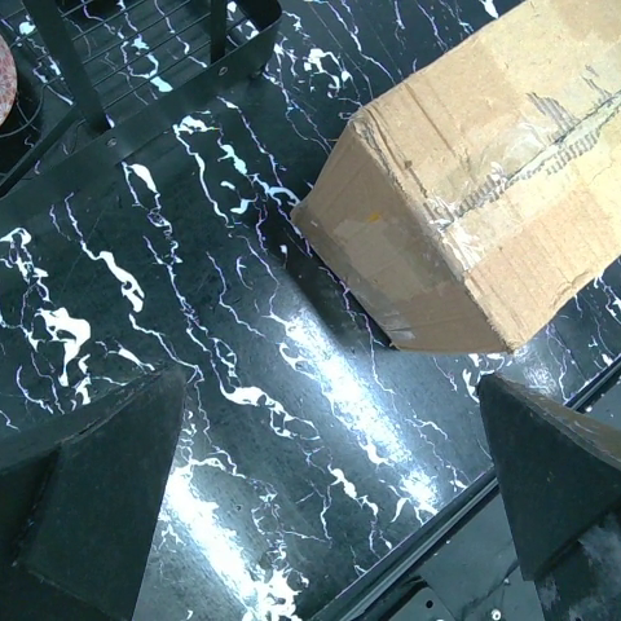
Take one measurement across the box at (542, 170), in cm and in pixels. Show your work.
Actual size ≈ 14.7 cm
Opposite edges: (445, 54), (616, 258)
Size in the image = sqrt((616 - 445)^2 + (258 - 54)^2) = 266 px
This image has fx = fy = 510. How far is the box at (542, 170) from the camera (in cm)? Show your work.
Distance = focal length * actual size / size in the image = 510 * 14.7 / 266 = 28.2 cm
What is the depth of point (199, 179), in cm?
40.4
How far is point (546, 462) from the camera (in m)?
0.105
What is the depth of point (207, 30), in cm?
41.6
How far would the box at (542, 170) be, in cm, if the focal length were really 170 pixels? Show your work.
Distance = focal length * actual size / size in the image = 170 * 14.7 / 266 = 9.4 cm
